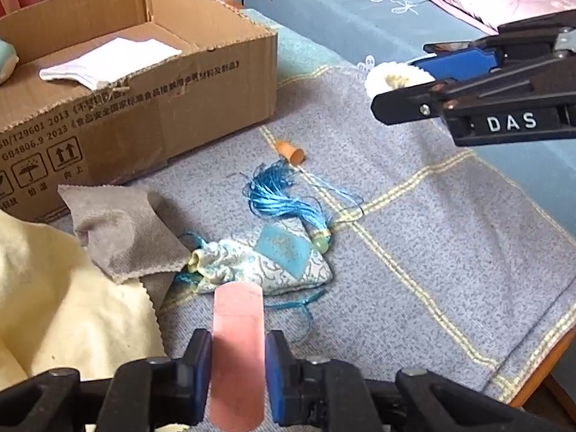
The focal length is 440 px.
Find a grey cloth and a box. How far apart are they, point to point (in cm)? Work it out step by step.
Grey cloth: pixel (126, 235), depth ≈ 22.5 cm
Box: pixel (102, 121), depth ≈ 25.5 cm
Offset across the image ≈ 7.3 cm
Depth offset = 25.5 - 22.5 = 3.0 cm
Distance = √(offset across the image² + depth offset²) = √(7.3² + 3.0²) = 7.9 cm
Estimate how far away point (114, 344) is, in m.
0.198
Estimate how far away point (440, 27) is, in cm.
79.5
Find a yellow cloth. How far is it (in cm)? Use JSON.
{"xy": [48, 305], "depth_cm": 21.7}
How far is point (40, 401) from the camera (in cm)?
7.7
